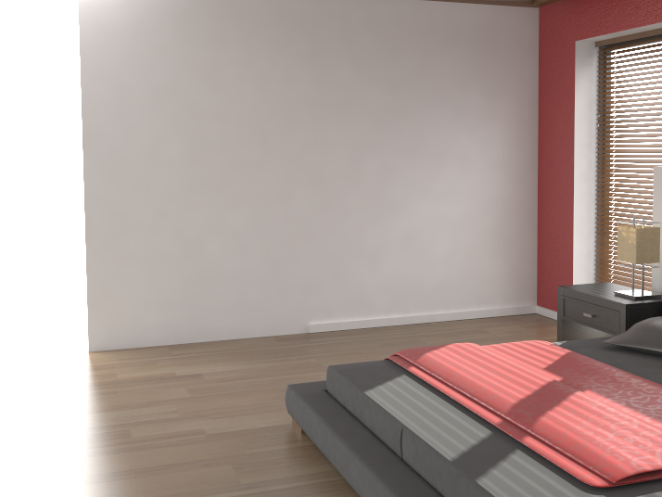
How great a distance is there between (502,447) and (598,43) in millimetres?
4001

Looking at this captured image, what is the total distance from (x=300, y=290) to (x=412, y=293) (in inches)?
34.3

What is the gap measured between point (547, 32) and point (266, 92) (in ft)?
7.37

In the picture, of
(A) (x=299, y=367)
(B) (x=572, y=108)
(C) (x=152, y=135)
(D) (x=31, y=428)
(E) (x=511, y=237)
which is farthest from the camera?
(E) (x=511, y=237)

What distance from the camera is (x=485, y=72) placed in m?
6.20

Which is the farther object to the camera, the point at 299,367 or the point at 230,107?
the point at 230,107

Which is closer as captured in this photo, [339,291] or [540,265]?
[339,291]

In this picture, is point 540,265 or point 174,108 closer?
point 174,108

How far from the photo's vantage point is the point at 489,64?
6.20 meters

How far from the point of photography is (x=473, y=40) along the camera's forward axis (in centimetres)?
614

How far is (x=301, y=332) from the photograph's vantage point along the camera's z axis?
19.6 ft

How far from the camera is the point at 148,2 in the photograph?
5411 mm

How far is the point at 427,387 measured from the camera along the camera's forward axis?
11.4 feet

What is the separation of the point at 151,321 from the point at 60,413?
143 centimetres

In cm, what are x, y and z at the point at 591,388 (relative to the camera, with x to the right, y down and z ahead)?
(105, 57, 330)

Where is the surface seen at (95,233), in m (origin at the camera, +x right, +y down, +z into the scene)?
(-1.53, -0.10, 5.48)

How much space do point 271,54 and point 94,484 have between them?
330cm

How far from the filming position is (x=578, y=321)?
509 cm

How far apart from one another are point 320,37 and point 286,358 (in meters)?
2.26

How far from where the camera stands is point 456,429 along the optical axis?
2948 mm

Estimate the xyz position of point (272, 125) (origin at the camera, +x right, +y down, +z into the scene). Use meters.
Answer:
(-0.41, -0.86, 5.75)

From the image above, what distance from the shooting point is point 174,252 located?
5.64 meters

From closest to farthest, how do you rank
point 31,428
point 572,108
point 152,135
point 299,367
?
point 31,428 < point 299,367 < point 152,135 < point 572,108
